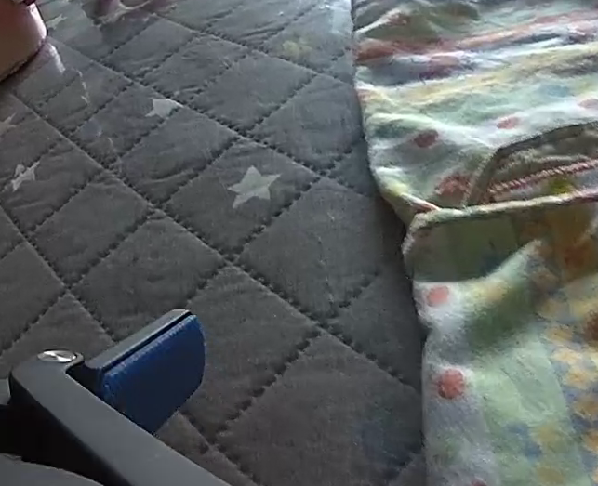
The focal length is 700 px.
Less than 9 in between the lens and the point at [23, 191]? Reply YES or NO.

NO

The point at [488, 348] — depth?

The image puts the point at [488, 348] at a depth of 7.2 in.

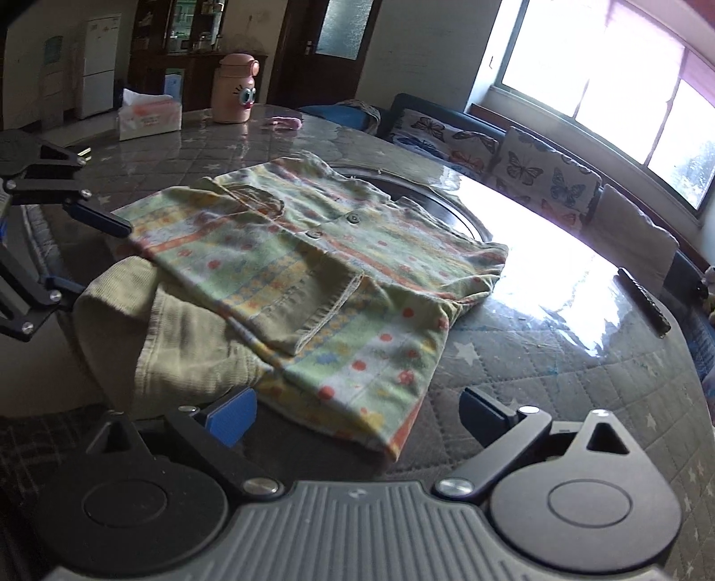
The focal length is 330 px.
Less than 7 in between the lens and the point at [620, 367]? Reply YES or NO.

NO

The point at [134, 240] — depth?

The image puts the point at [134, 240] at a depth of 8.4 in.

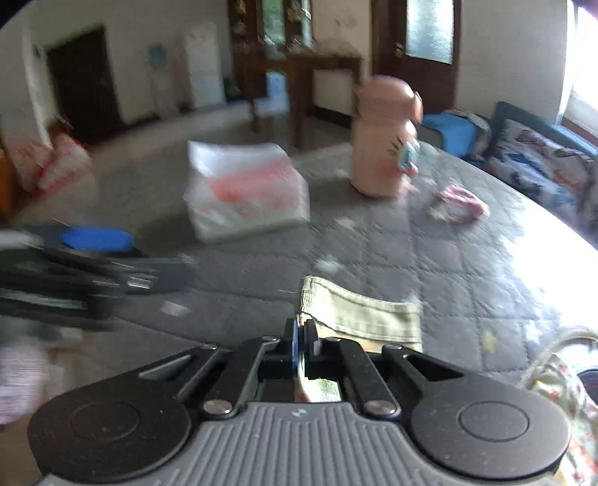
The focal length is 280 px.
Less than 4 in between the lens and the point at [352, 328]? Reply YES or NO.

NO

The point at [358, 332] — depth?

The image puts the point at [358, 332] at a depth of 8.0 in.

